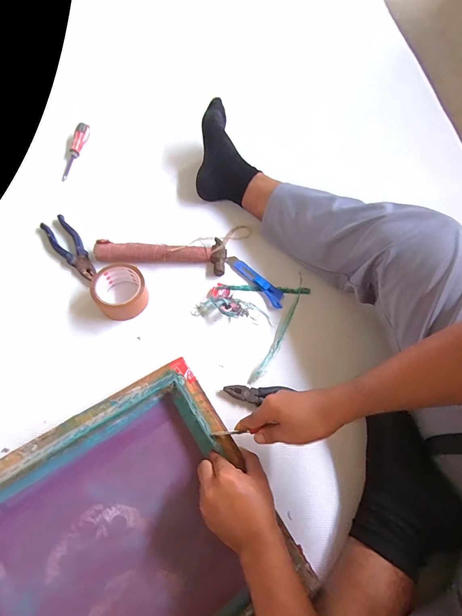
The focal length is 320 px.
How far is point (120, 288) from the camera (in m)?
0.571
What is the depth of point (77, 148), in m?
0.774
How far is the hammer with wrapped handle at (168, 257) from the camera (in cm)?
65.6
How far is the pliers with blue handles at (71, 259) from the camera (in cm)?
65.4
